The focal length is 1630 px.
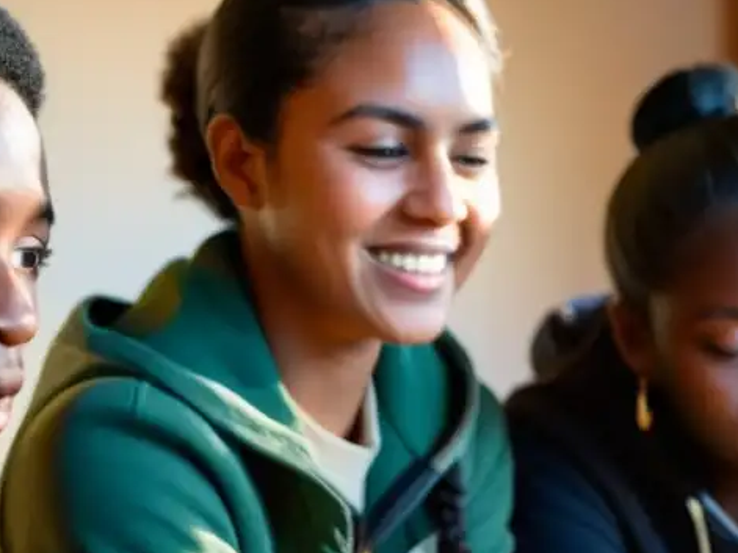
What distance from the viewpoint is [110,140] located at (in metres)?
2.73

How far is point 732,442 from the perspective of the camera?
119 centimetres

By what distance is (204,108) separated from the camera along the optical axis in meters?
1.18

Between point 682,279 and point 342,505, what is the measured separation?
330mm

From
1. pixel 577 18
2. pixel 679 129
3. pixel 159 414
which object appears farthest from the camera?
pixel 577 18

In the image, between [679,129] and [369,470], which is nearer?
[369,470]

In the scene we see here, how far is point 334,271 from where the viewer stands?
1.07 m

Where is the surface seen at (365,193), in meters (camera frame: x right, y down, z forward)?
(0.00, -0.05, 1.07)

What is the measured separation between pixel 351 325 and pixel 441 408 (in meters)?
0.14

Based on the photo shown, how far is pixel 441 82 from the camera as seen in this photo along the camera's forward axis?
108 cm

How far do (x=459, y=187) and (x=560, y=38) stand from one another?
202cm

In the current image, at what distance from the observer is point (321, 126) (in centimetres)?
107

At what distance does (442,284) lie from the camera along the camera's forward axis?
1.10 meters

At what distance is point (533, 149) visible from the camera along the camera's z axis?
3017mm

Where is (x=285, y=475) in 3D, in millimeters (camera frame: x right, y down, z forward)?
(-53, 128, 1042)

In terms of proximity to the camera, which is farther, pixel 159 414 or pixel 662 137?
pixel 662 137

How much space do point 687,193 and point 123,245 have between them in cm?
164

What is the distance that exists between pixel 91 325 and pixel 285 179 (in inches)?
6.3

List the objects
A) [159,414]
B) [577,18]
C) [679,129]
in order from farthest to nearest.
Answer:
[577,18], [679,129], [159,414]

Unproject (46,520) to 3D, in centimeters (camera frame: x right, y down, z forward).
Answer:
(-19, 15, 97)

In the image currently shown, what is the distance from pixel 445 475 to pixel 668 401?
0.22 meters

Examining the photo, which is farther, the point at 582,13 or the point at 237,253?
the point at 582,13

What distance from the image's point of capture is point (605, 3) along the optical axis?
3.11 meters
